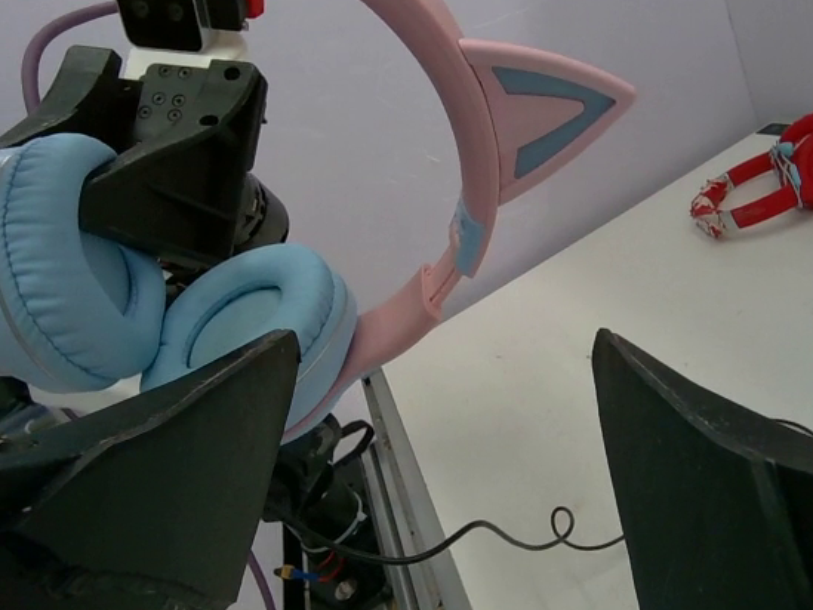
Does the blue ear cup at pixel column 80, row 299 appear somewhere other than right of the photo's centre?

yes

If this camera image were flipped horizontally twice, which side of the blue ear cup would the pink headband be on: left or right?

right

